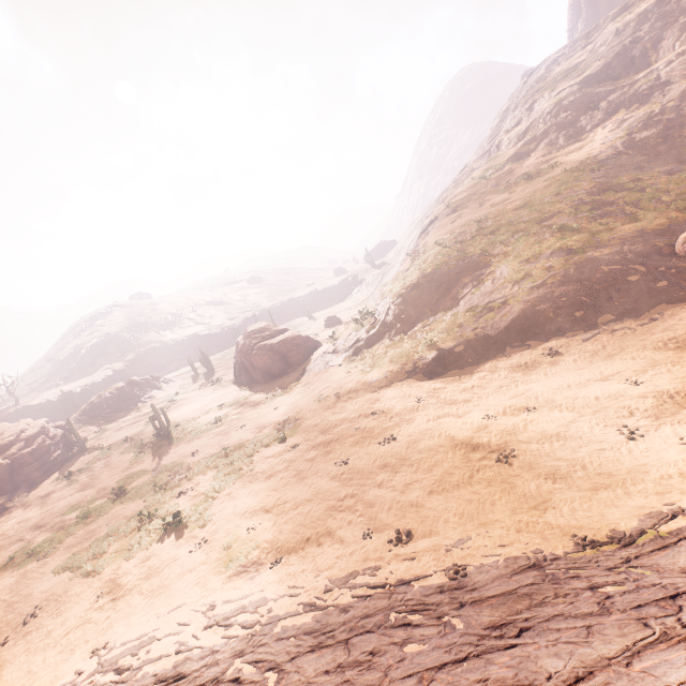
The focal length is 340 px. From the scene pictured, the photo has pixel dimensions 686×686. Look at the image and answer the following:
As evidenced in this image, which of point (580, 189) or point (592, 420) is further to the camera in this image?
point (580, 189)

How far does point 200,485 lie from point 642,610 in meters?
17.7

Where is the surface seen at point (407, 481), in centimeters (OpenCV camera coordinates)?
(227, 485, 1199)

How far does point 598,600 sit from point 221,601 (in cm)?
896

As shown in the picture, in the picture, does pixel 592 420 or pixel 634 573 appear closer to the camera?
pixel 634 573

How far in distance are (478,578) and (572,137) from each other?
4255cm

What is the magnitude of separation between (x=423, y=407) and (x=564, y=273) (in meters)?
10.9

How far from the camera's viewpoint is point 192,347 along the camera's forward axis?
71.5 m

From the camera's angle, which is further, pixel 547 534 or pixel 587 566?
pixel 547 534

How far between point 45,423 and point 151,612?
104 feet

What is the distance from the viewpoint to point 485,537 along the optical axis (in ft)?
27.8

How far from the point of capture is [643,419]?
35.1 ft

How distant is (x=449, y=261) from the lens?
2475cm

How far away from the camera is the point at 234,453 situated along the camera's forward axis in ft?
63.9

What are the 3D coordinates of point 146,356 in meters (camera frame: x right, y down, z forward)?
(-40.28, 2.74, 70.25)

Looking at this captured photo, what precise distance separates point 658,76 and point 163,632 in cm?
5184

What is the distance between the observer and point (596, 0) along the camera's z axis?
68.2 m

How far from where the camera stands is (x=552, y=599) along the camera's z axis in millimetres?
5277

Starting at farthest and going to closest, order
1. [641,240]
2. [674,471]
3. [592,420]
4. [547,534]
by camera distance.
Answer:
[641,240] > [592,420] > [674,471] > [547,534]

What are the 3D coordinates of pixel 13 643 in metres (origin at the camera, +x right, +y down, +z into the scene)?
(-11.12, 10.14, 11.57)

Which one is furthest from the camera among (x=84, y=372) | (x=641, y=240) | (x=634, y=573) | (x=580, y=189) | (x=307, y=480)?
(x=84, y=372)

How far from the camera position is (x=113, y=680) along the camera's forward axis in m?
7.41

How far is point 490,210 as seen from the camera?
29266mm
